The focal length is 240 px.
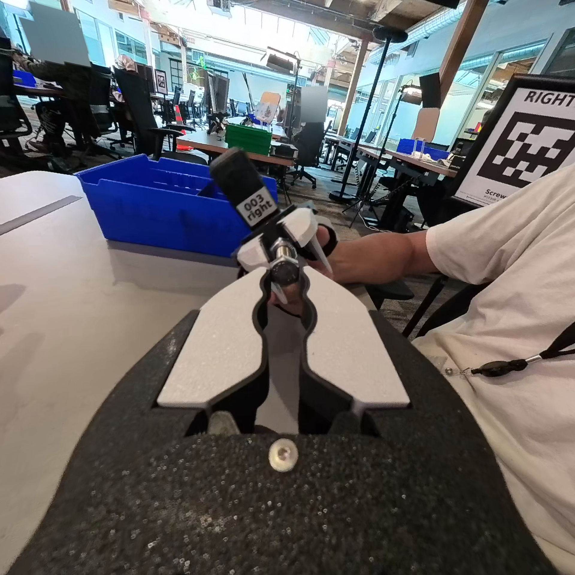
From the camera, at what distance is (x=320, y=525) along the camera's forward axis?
0.133 ft

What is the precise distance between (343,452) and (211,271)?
365mm

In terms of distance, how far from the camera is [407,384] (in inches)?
2.64

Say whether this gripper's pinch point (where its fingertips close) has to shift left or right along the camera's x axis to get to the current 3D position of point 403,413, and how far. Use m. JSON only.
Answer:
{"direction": "right", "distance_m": 0.030}

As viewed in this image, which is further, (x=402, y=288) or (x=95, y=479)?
(x=402, y=288)

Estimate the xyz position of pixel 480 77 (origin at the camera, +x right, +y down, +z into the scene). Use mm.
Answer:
(3339, -3640, 4180)

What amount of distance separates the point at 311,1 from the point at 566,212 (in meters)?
7.18

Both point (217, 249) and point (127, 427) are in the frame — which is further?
point (217, 249)

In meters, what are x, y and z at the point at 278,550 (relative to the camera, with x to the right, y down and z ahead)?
(-0.001, 0.041, 0.038)

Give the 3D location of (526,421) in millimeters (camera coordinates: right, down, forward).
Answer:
(276, 154, 278)

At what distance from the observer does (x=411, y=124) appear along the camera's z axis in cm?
457.9

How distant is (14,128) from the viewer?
6.806ft

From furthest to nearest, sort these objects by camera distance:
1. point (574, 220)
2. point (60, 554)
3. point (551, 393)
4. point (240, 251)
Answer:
point (574, 220) > point (551, 393) > point (240, 251) > point (60, 554)

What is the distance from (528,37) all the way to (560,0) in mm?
388

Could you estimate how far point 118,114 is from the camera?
354.9cm

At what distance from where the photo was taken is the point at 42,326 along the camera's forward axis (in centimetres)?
25.1

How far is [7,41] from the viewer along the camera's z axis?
5.983 feet

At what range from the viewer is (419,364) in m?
0.07

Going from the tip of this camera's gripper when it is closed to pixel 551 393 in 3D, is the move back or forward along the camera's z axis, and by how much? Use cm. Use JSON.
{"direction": "forward", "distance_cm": 12.9}

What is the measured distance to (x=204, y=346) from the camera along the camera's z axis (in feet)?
0.26

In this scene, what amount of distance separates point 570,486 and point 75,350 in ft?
1.66

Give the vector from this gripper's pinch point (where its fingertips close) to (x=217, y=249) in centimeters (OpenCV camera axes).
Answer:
(-11.9, -5.6, 27.3)

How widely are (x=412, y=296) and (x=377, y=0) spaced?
697.0cm

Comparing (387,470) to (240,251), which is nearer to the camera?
(387,470)

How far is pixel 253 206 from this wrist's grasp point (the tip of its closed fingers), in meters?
0.16

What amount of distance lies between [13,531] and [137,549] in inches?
7.69

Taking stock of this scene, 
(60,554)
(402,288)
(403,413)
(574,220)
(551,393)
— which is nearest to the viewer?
(60,554)
